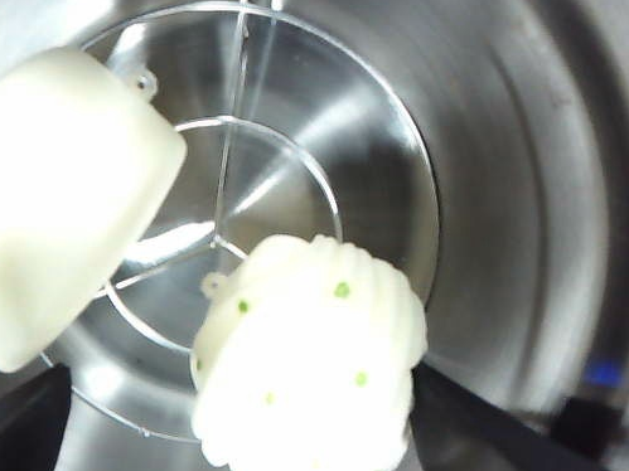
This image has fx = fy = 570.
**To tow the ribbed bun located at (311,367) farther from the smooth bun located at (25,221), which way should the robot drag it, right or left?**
right

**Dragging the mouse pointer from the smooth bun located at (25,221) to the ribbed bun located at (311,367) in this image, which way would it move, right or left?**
right

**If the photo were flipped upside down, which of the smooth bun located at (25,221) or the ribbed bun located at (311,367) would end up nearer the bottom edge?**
the smooth bun

